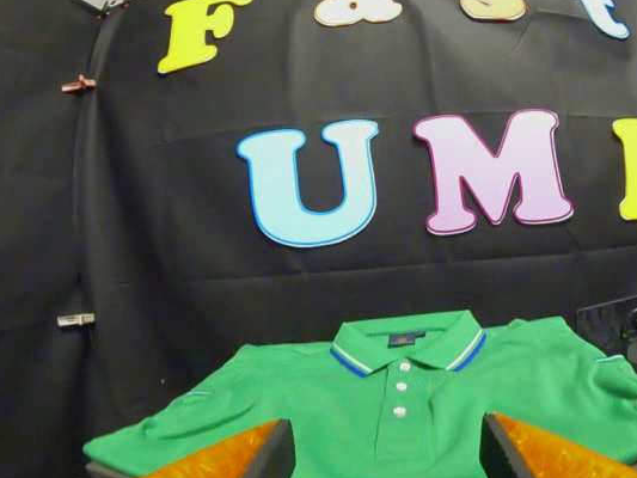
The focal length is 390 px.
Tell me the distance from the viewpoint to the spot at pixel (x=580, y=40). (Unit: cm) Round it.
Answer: About 77 centimetres.
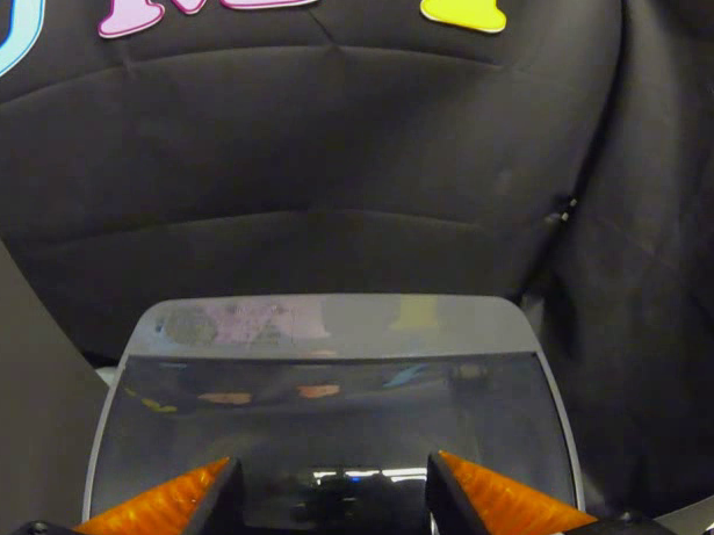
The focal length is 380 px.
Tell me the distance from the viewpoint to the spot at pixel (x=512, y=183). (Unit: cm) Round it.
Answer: About 69 centimetres.
